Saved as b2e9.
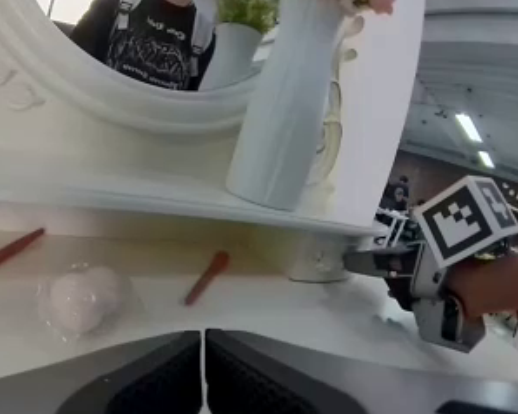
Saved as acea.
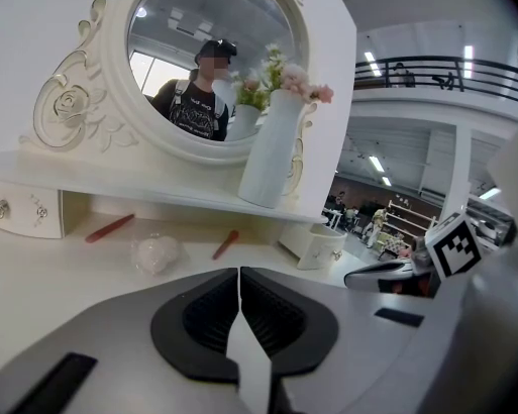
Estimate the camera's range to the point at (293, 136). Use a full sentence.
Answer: The range from the camera to the point at (293, 136) is 11.4 inches.
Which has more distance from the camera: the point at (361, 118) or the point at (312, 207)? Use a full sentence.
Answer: In terms of distance to the camera, between the point at (312, 207) and the point at (361, 118) the larger belongs to the point at (361, 118).
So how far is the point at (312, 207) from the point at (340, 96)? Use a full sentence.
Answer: As the crow flies, the point at (312, 207) to the point at (340, 96) is 19.5 inches.
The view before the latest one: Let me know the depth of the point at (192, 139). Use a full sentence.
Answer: The depth of the point at (192, 139) is 11.7 inches.
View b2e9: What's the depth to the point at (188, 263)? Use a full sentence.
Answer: From where the picture was taken, the point at (188, 263) is about 11.4 inches away.
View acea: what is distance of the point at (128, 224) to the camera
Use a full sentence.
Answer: The scene depth at the point at (128, 224) is 8.2 inches.
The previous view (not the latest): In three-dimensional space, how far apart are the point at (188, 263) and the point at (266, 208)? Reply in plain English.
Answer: Straight-line distance, the point at (188, 263) to the point at (266, 208): 4.3 inches.
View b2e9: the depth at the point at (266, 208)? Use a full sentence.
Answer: The estimated depth of the point at (266, 208) from the camera is 10.9 inches.
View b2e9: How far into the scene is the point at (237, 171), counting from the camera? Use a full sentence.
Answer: The range from the camera to the point at (237, 171) is 11.1 inches.
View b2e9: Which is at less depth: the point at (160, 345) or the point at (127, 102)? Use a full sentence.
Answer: Comparing how far the point at (160, 345) and the point at (127, 102) are from the camera, the nearer is the point at (160, 345).
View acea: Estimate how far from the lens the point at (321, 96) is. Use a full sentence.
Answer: The distance between the camera and the point at (321, 96) comes out to 10.3 inches.
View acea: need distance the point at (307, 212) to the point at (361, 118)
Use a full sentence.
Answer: The 3D distance between the point at (307, 212) and the point at (361, 118) comes to 103.1 inches.
